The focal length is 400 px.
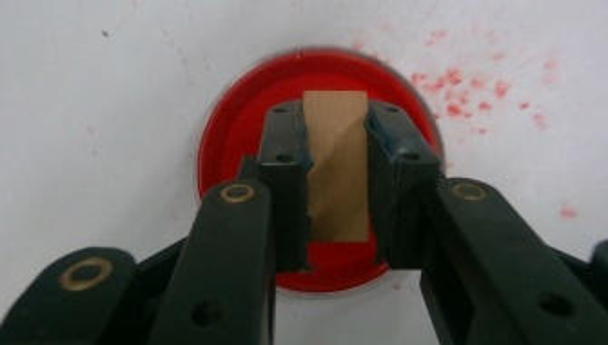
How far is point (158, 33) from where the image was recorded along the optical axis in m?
0.14

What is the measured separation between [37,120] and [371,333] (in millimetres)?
146

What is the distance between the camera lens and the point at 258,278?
58 millimetres

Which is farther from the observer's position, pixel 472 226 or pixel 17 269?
pixel 17 269

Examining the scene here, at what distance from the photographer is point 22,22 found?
0.15 m

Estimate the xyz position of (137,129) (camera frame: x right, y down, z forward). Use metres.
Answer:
(-0.061, -0.016, 0.146)

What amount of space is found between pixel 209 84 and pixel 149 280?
0.293 feet

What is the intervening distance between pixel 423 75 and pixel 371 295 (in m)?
0.08

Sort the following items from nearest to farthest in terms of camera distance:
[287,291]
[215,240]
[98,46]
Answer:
1. [215,240]
2. [287,291]
3. [98,46]

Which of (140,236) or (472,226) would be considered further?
(140,236)

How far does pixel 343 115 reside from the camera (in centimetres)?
10.3

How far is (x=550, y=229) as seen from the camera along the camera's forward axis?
0.426 ft

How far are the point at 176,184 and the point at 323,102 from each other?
6.9cm

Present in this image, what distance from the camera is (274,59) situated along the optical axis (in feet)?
0.41

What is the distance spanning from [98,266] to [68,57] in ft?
0.39

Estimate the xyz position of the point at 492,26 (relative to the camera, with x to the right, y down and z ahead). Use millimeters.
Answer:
(65, -51, 133)

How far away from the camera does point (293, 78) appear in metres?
0.13

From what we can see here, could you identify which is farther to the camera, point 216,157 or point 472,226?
point 216,157

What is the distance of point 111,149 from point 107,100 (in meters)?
0.02

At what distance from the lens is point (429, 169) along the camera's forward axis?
80 mm

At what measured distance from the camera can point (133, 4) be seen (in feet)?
0.48

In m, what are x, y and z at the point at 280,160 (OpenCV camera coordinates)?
(-0.005, -0.002, 0.082)

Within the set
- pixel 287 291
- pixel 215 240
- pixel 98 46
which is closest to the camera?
pixel 215 240
